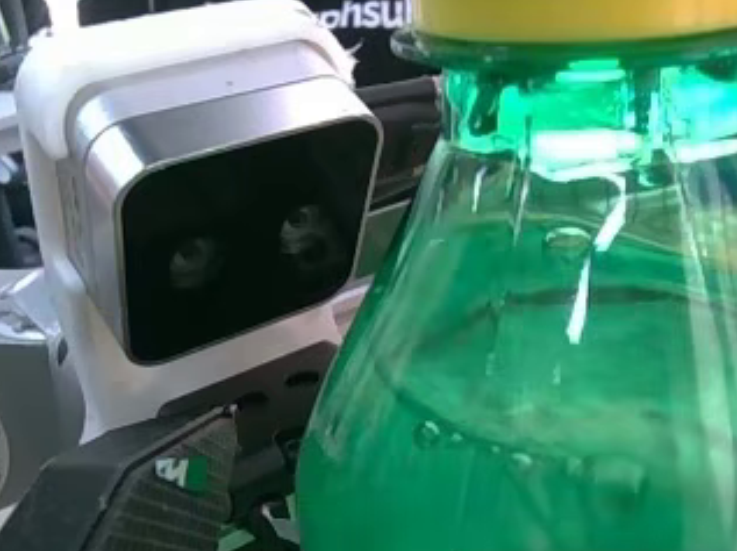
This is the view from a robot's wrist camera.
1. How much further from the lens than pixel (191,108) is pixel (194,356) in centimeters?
2.4 centimetres
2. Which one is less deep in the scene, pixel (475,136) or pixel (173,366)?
Pixel (475,136)
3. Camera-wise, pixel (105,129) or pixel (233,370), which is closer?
Pixel (105,129)
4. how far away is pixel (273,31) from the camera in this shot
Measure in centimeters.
13.7 centimetres
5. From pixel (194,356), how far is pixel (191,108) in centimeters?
4.2 centimetres
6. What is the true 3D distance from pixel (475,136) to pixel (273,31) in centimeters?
7.3 centimetres
